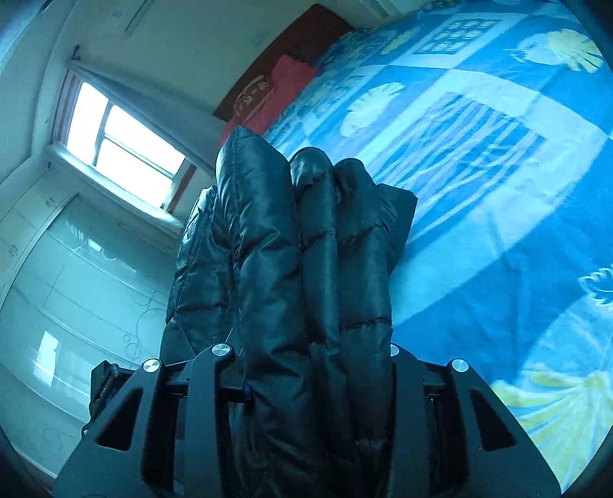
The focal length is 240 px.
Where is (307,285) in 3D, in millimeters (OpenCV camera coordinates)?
(0, 15, 91)

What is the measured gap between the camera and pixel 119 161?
177.7 cm

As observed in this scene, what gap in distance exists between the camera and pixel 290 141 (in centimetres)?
59.9

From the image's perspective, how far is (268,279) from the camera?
0.088 meters

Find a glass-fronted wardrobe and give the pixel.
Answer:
[77, 287]

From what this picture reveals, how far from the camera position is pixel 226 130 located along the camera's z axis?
1.469 meters

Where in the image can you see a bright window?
(122, 141)

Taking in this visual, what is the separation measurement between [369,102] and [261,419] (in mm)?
433

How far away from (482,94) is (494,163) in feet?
0.329

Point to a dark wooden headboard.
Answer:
[307,34]

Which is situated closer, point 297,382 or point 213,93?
point 297,382

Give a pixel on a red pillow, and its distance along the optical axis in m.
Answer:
(283,84), 1.128 m

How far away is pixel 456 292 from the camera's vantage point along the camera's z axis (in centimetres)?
12.1

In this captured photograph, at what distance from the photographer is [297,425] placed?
0.065 m

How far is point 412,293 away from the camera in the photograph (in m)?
0.146

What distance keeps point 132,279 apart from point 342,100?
250.0cm

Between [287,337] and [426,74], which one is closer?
[287,337]

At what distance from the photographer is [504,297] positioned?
9.3 cm

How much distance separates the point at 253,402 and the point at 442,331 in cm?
10.9

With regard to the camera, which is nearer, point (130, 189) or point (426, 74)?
point (426, 74)

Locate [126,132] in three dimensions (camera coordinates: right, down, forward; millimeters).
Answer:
(-1796, -1147, 1615)
